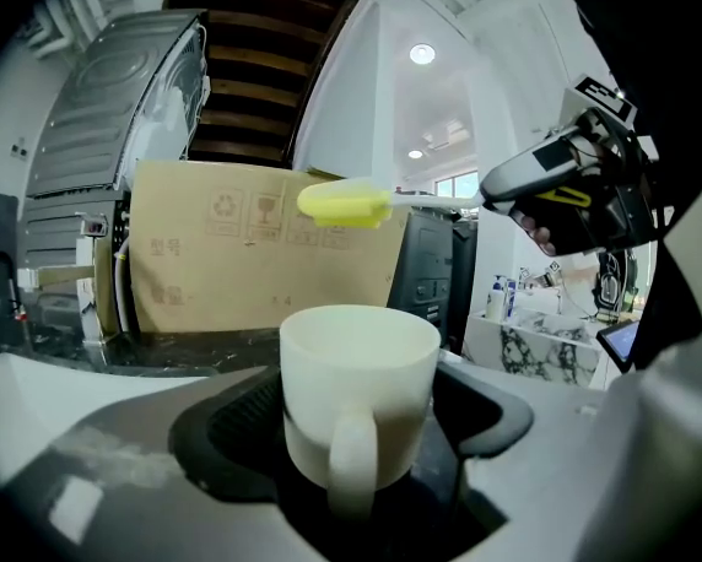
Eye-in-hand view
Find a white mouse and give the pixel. white mouse not found
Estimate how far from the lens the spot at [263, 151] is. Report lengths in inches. 58.9
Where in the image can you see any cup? [358, 395]
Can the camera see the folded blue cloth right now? no
